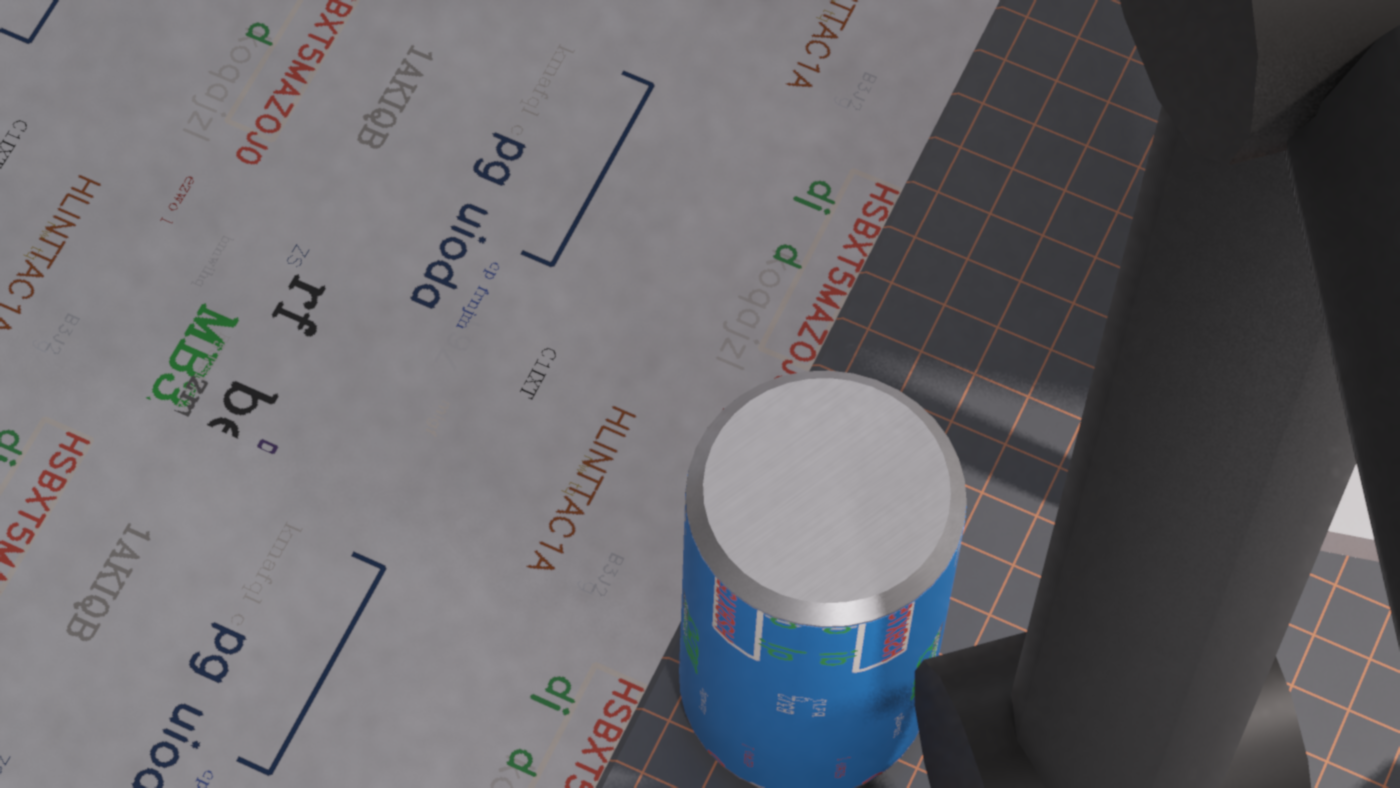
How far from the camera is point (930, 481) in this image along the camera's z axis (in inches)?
34.82

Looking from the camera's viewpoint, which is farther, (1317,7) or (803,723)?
(803,723)

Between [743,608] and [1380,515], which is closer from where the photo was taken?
[1380,515]

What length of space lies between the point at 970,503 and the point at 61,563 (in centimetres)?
82.1

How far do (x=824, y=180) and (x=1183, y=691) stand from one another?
1128mm

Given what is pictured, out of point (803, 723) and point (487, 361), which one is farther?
point (487, 361)

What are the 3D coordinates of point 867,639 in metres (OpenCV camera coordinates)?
(0.039, 0.057, 0.883)

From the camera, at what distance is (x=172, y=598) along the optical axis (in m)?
1.741

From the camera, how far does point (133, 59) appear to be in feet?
6.130

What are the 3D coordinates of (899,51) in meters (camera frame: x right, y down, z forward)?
(0.099, -0.170, 1.878)

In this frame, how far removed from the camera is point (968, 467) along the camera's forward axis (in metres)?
1.021

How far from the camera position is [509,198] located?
183.8 cm

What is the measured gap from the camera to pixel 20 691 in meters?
1.720

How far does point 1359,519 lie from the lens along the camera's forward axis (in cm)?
100.2

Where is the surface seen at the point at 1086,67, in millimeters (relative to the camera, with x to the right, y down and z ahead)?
(110, -93, 1078)

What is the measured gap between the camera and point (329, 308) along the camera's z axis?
5.936 feet

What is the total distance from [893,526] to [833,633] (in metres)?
0.029

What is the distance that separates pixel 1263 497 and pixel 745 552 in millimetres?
245

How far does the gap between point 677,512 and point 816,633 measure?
0.890 m

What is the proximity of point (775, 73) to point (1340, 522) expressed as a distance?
901mm

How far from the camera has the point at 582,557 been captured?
1.754m

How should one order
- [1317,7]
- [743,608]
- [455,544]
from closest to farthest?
[1317,7], [743,608], [455,544]

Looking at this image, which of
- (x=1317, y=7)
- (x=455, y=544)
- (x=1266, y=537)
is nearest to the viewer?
(x=1317, y=7)
